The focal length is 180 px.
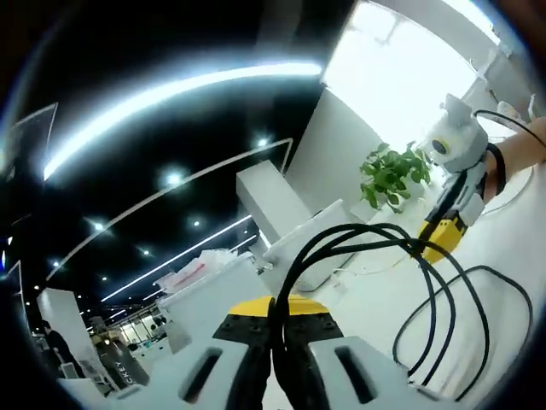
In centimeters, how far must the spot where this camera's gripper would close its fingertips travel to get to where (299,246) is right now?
57.0

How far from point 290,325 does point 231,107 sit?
2702 mm

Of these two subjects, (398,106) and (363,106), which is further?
(363,106)

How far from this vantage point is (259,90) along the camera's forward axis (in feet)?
7.249

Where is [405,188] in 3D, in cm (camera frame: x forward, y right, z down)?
(71.9, 61.6, -9.5)

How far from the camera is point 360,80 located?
193.0 centimetres

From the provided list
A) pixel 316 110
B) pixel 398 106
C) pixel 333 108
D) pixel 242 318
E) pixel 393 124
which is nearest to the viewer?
pixel 242 318

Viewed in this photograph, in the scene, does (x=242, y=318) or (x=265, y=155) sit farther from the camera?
(x=265, y=155)

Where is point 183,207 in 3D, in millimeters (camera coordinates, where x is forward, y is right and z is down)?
(3387, -1993, -16)

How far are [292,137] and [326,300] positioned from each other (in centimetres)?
358.9

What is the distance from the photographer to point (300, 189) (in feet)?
15.033

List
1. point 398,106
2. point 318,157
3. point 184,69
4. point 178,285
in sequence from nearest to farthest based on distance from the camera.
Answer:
point 178,285
point 184,69
point 398,106
point 318,157

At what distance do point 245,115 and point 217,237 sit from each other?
12.400 ft

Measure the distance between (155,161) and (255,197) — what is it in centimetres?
178.6

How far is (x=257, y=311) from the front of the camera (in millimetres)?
82

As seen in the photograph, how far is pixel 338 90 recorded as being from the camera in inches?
91.51

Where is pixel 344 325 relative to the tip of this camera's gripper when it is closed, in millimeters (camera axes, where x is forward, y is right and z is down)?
(158, 130, 179)

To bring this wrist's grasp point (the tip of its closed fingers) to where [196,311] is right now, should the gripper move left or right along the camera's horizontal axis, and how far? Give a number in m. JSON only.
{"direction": "left", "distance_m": 0.299}

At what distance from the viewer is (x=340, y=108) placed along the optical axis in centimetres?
246.5

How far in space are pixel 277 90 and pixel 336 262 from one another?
8.652ft

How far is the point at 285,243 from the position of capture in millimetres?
666

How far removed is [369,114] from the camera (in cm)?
213.6

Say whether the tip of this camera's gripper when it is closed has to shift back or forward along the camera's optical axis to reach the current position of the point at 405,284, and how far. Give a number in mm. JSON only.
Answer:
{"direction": "forward", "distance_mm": 129}

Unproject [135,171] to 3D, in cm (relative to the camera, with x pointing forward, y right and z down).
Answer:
(196.8, -210.8, -53.5)

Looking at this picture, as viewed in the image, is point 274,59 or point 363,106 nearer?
point 274,59

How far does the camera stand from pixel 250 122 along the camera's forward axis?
8.787 ft

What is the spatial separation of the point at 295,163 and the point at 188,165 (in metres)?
2.540
